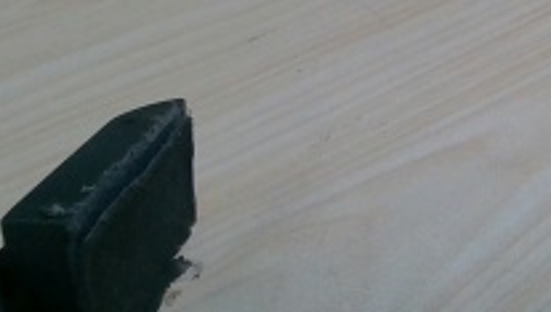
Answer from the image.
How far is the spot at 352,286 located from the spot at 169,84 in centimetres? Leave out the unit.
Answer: 10.5
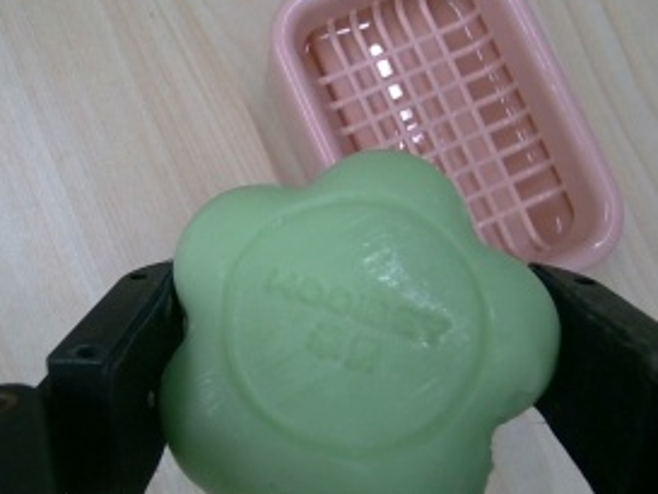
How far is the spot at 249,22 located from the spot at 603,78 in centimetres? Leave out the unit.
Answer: 14.0
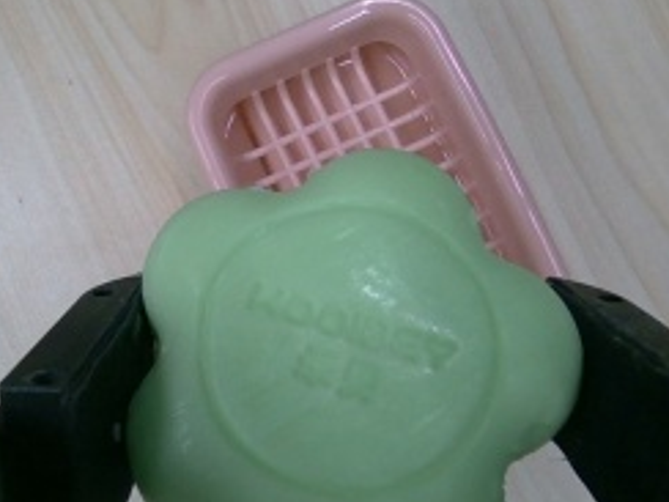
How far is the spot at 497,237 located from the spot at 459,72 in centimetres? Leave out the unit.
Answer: 5.2
